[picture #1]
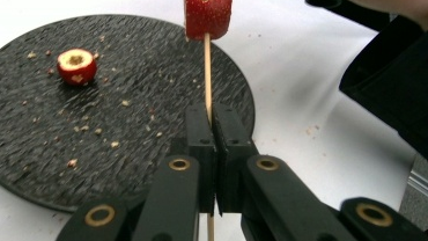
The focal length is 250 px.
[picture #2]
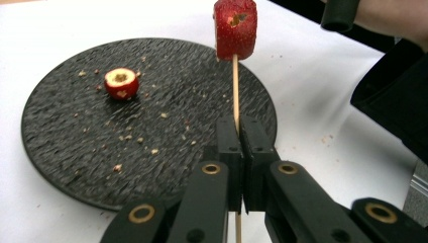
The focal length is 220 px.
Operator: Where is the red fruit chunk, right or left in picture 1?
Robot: Left
